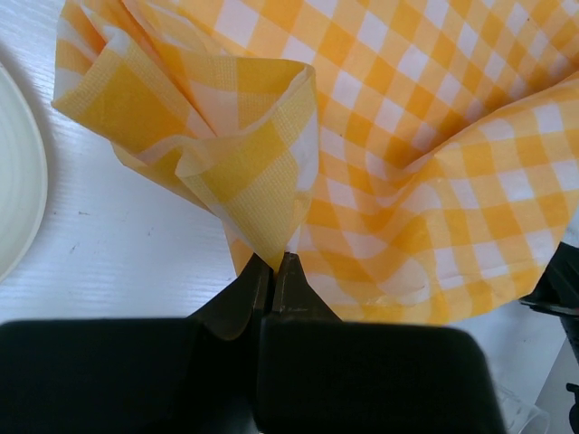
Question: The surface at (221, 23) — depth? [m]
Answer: around 0.217 metres

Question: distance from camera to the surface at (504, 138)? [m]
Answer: around 0.280 metres

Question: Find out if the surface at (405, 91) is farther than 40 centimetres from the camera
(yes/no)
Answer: no

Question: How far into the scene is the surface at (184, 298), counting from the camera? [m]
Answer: around 0.285 metres

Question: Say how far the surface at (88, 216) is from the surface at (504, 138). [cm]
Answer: around 31.5 centimetres

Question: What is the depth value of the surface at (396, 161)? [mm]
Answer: around 303 millimetres

